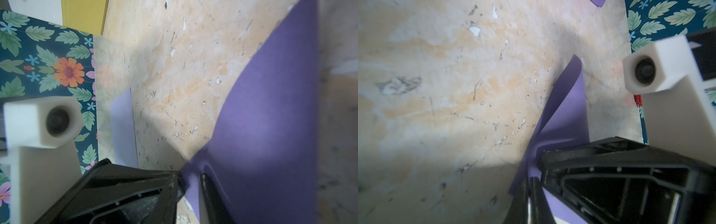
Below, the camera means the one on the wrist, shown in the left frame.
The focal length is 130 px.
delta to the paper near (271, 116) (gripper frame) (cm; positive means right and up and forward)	(4, 6, -1)
